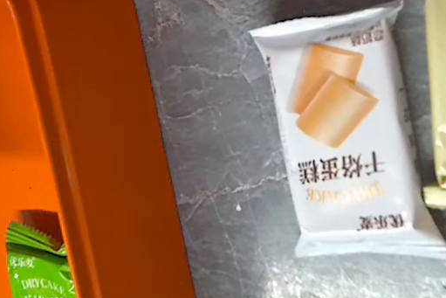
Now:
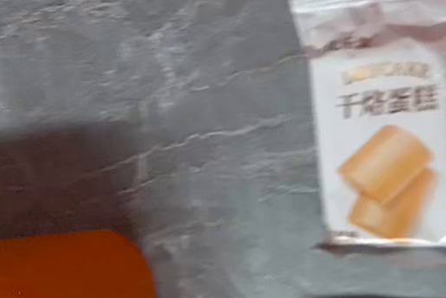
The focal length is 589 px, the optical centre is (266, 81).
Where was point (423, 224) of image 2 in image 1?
out of view
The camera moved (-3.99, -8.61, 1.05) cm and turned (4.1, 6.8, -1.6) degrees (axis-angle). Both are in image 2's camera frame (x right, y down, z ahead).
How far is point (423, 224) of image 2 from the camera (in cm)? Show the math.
In image 1: out of view, so can't triangulate
Depth ≈ 17.8 cm
